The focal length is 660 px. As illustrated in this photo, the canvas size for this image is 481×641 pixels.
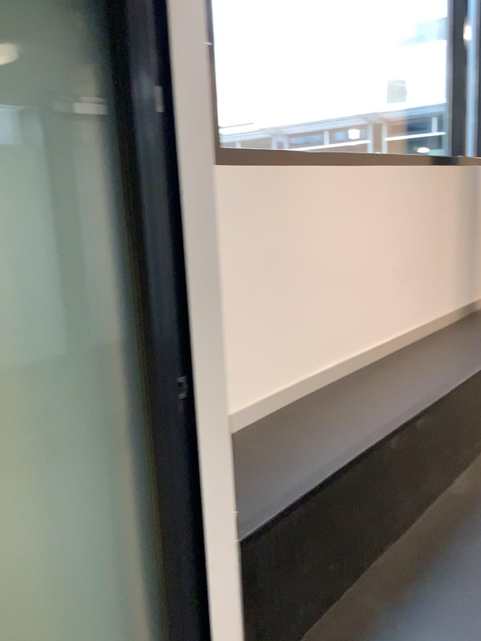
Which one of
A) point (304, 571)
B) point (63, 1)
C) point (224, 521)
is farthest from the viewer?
point (304, 571)

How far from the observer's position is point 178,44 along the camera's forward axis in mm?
1505

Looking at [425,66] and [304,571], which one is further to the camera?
[425,66]

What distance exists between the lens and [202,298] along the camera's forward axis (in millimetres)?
1712

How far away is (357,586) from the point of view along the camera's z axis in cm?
238

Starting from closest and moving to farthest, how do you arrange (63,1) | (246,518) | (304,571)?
(63,1), (246,518), (304,571)

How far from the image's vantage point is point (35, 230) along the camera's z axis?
1238mm

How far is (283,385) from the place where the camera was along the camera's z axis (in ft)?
9.84

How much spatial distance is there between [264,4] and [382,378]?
249cm

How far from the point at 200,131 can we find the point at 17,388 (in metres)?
0.77

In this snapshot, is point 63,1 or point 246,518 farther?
point 246,518

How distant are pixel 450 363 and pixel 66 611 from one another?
267 centimetres

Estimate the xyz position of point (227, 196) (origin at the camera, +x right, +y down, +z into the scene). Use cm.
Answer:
(-5, -48, 255)

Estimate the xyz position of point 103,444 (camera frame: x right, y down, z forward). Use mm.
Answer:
(-293, 265, 1400)

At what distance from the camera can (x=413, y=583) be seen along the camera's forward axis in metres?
2.38

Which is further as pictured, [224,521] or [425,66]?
[425,66]

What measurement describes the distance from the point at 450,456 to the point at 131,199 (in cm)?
256

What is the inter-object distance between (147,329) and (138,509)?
16.8 inches

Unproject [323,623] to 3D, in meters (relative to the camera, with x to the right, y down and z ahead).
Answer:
(0.28, 1.01, 2.18)

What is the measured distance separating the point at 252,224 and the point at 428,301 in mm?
2064

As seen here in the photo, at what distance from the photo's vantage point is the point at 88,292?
1351 mm

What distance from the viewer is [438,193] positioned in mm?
4326

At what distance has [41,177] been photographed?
4.07 ft
